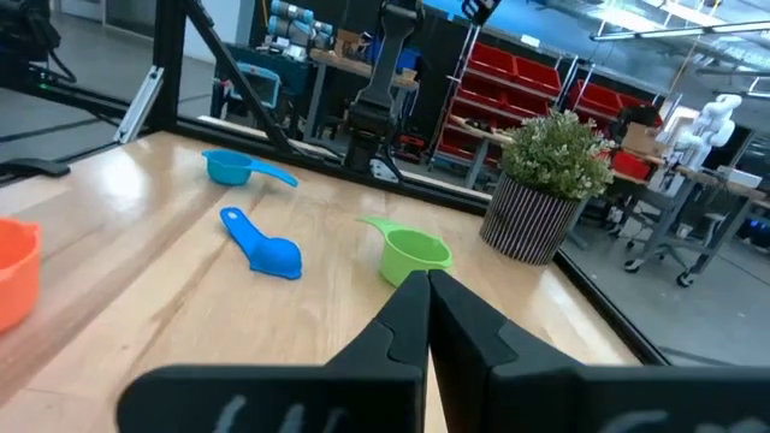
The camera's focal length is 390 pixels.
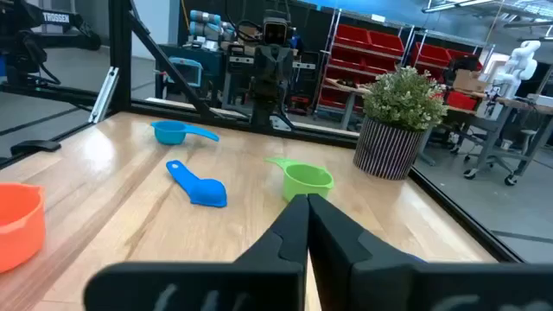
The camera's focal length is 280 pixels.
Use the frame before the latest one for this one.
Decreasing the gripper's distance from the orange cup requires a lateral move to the left.
